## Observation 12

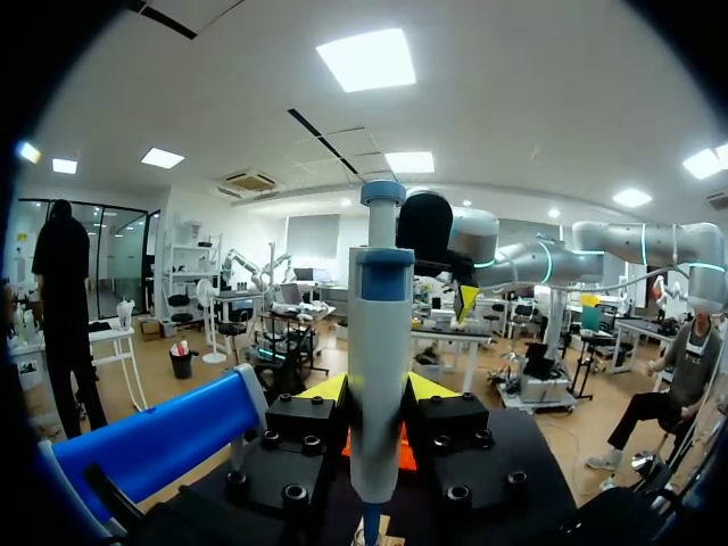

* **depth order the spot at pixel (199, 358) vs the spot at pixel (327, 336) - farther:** the spot at pixel (327, 336)
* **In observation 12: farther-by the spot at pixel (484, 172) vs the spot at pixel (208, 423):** 2.68 metres
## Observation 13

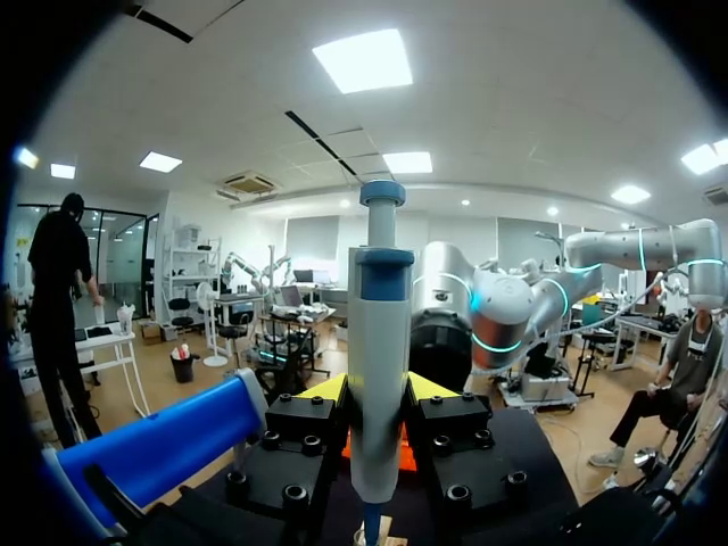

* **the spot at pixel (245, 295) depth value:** 3.10 metres
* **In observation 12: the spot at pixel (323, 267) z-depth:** 5.86 metres
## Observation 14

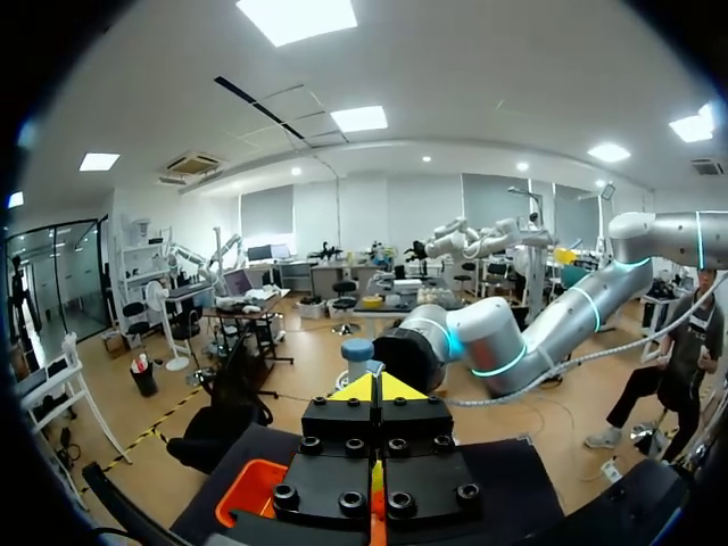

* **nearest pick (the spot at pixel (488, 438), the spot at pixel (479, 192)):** the spot at pixel (488, 438)
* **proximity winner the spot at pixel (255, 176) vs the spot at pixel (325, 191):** the spot at pixel (255, 176)
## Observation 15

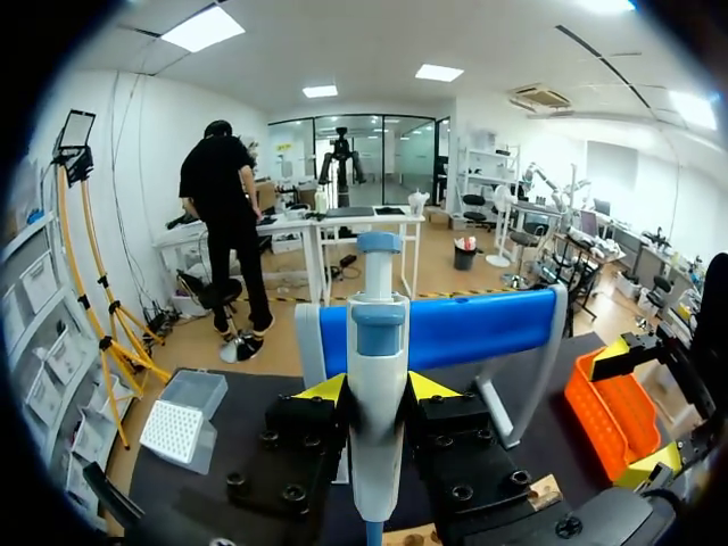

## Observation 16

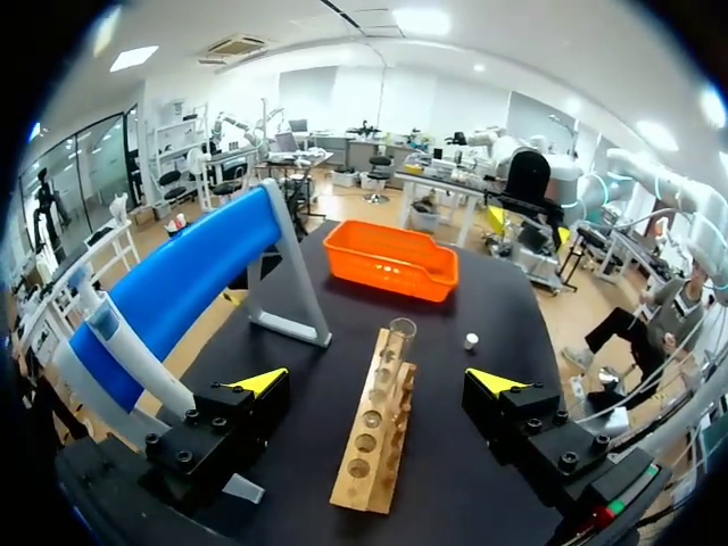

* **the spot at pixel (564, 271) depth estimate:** 2.30 metres
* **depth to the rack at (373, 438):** 0.22 metres
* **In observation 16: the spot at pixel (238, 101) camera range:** 3.56 metres
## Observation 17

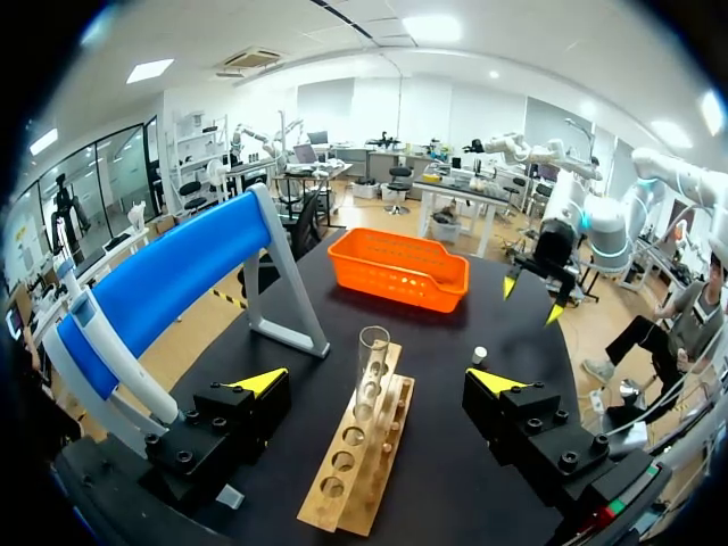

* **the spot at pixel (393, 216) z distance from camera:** 3.05 metres
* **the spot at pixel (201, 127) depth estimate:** 2.76 metres
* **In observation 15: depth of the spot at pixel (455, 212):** 4.45 metres
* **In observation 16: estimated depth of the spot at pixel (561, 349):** 1.36 metres
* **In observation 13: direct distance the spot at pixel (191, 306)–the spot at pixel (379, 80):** 4.39 metres
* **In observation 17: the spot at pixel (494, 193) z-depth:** 1.51 metres
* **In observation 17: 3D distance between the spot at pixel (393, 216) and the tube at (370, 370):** 3.04 metres
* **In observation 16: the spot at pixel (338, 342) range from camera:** 0.41 metres
